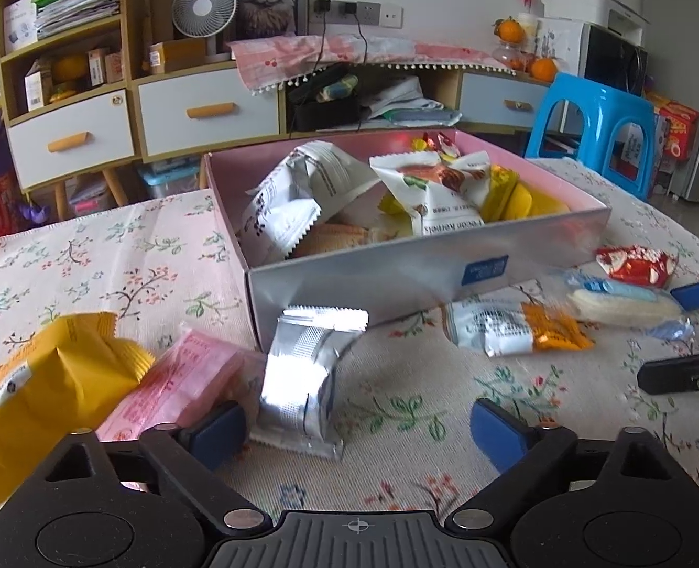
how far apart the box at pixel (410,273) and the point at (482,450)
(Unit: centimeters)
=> 9.0
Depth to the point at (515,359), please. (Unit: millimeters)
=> 174
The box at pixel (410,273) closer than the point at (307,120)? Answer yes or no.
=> Yes
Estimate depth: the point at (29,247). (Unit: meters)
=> 0.277
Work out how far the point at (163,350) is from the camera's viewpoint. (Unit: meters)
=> 0.185
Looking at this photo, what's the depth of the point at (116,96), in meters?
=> 0.769
